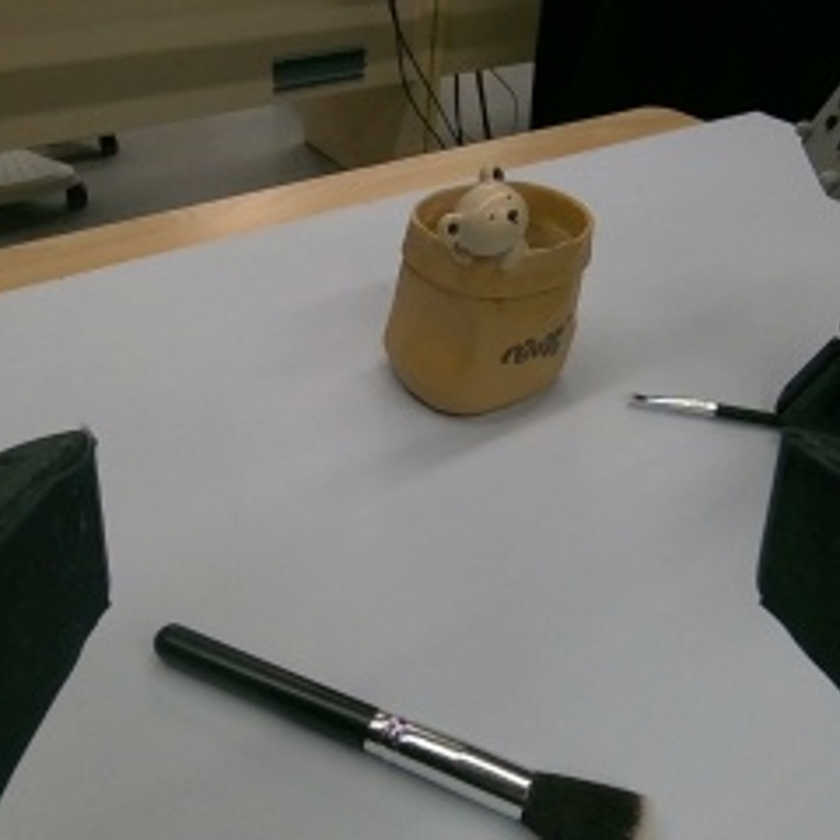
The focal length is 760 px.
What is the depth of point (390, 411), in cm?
33.7
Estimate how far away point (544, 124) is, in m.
1.569
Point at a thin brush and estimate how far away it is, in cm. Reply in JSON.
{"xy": [740, 414], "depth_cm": 33.2}
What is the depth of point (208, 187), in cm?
197.7
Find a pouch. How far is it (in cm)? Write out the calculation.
Location: (488, 299)
Edges: (399, 276), (574, 313)
Size in pixels = sqrt((574 - 399)**2 + (313 - 276)**2) = 179 px
Real size ~ 7.5 cm
Depth = focal length * real size / size in pixels = 760 * 7.5 / 179 = 31.8 cm
